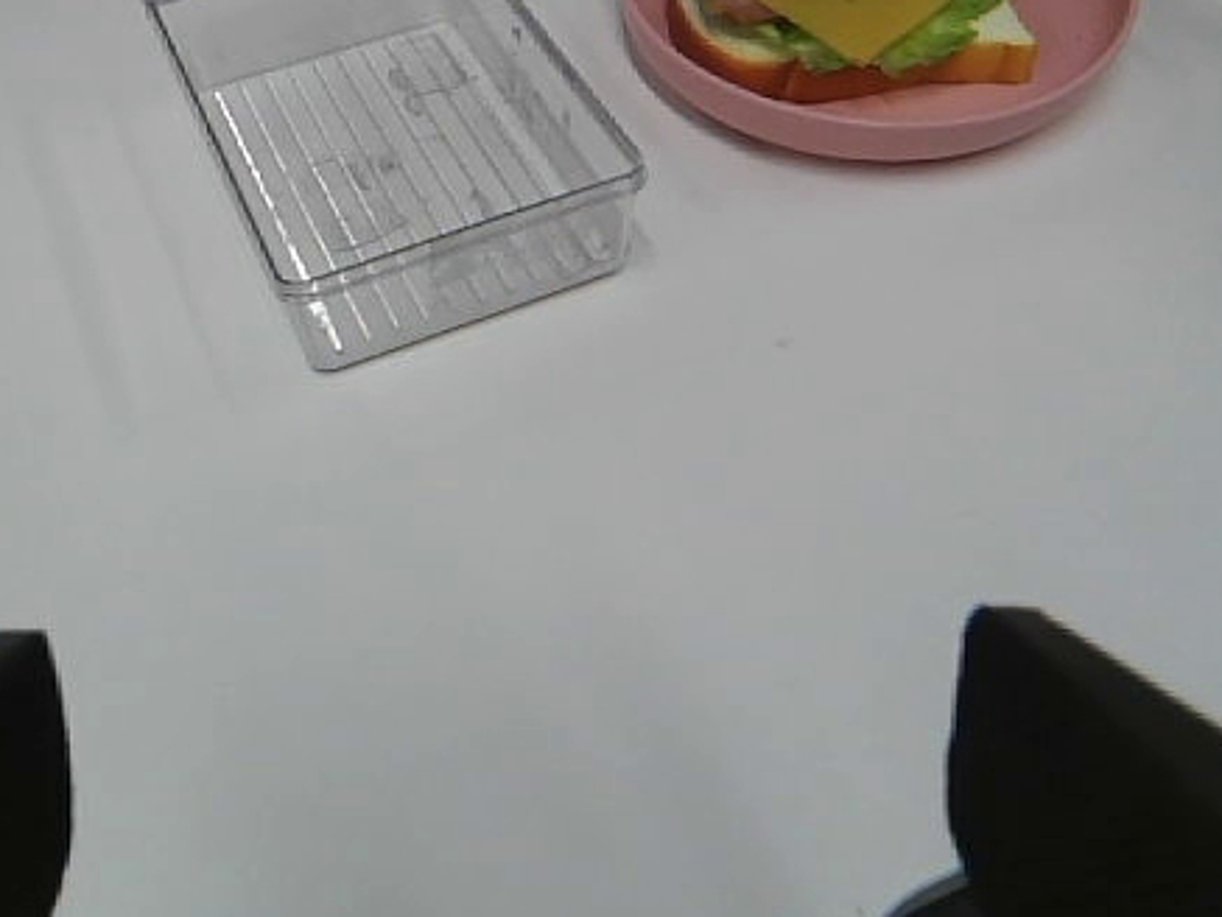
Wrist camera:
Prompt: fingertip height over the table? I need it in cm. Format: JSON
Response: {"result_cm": 24.6}

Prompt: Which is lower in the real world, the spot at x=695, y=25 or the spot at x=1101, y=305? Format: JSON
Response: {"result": "spot at x=1101, y=305"}

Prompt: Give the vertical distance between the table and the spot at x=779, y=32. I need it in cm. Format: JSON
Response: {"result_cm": 2.6}

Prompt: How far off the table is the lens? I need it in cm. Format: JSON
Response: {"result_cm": 35.7}

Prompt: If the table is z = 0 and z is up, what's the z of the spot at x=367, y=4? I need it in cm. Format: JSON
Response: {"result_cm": 1.6}

